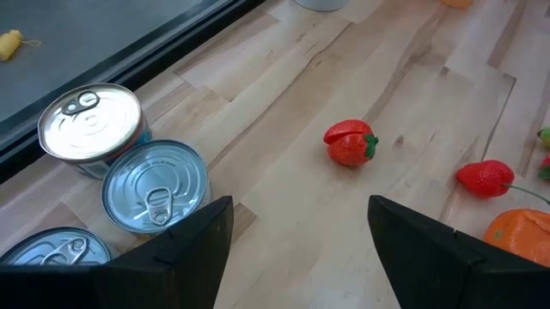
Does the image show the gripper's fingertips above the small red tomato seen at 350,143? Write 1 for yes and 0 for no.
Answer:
0
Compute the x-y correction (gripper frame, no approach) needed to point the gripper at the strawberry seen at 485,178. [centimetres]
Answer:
right 18cm; down 5cm
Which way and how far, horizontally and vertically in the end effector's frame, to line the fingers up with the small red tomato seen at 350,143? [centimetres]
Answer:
right 6cm; down 2cm
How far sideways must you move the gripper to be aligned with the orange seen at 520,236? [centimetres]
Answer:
right 18cm
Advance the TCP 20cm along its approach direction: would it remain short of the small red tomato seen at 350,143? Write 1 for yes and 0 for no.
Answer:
0
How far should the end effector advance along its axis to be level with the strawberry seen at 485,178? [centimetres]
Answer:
approximately 14cm
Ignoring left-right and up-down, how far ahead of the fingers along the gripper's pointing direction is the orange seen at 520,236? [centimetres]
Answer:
approximately 8cm
